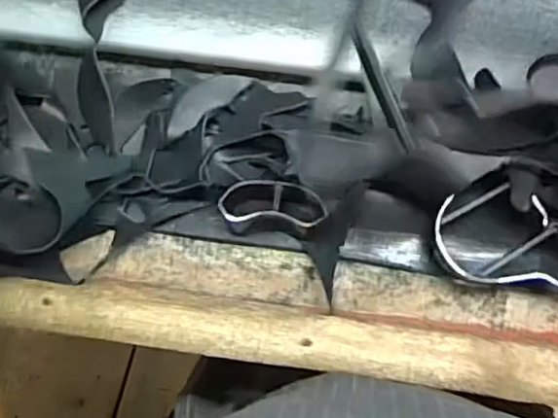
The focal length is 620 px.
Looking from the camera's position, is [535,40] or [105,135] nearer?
[535,40]

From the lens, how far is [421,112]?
0.328 meters

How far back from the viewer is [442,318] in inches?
19.18

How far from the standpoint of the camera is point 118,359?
4.695ft

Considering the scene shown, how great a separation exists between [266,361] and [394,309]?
11.1 centimetres

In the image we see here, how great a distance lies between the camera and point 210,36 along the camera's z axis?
1.622 feet

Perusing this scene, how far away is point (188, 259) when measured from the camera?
1.663ft

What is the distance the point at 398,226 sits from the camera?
517 millimetres

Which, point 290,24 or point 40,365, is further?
point 40,365

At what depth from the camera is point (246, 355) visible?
1.518ft

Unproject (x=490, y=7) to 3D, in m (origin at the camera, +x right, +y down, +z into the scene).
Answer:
(0.160, -0.153, 0.474)

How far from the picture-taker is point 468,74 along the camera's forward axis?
1.543 ft

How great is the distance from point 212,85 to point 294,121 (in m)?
0.079

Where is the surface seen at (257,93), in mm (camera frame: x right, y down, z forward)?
(-18, -95, 514)

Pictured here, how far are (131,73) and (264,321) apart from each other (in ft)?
0.790

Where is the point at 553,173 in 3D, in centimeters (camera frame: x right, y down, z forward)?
(19.9, -2.6, 45.4)

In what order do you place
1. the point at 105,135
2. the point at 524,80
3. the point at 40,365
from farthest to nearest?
the point at 40,365, the point at 105,135, the point at 524,80

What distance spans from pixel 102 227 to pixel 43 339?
1.025 metres

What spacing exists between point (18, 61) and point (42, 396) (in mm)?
1059

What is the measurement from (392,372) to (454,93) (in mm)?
227

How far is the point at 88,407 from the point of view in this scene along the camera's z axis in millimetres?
1396

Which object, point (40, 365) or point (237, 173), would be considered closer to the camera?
point (237, 173)

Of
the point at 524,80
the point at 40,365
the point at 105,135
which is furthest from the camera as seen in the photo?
the point at 40,365
